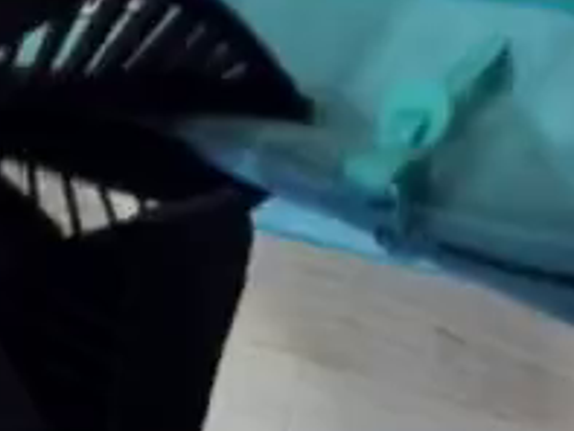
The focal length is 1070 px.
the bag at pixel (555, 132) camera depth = 8.8 inches
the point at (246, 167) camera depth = 9.2 inches
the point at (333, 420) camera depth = 14.3 inches
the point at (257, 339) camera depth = 14.5 inches
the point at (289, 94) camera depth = 9.5 inches
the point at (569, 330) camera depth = 12.2 inches
